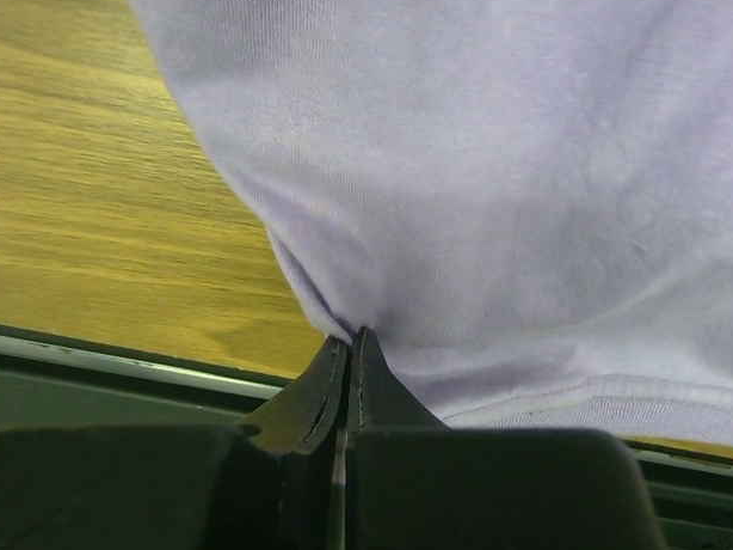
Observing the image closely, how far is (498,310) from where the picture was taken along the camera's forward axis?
0.15 m

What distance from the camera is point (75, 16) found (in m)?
0.12

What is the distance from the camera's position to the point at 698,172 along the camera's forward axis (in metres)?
0.12

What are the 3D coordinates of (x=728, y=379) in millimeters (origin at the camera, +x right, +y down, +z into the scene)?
(121, 35, 154)

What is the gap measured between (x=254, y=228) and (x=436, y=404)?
88 mm

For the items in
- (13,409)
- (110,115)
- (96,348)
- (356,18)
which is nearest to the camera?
(356,18)

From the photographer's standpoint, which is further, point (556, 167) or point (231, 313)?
point (231, 313)

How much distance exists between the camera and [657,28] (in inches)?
4.19

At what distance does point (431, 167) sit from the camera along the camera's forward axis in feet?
0.41

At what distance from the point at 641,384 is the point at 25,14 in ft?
0.69

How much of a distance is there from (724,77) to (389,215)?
0.283 ft

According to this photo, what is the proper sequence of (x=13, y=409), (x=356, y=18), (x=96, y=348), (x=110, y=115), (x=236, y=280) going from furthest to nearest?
1. (x=13, y=409)
2. (x=96, y=348)
3. (x=236, y=280)
4. (x=110, y=115)
5. (x=356, y=18)

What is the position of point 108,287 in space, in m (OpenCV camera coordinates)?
(-0.090, 0.004, 0.163)

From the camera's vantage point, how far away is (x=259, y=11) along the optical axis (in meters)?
0.11

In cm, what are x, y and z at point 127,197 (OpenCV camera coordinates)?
(-7.2, -2.3, 14.3)

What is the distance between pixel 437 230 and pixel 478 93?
37 mm

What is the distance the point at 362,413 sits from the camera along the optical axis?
0.273 ft

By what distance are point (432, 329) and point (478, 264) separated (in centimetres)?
2.7

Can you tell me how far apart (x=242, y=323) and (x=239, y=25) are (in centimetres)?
9.6

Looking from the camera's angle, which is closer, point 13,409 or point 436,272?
point 436,272

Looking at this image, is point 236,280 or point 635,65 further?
point 236,280

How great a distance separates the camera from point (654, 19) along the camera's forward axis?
10.6 centimetres

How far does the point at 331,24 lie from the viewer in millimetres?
109
